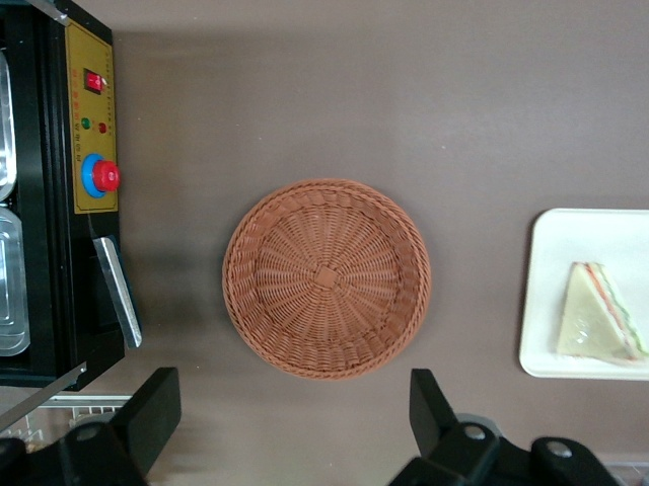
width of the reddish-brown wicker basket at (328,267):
29.0 cm.
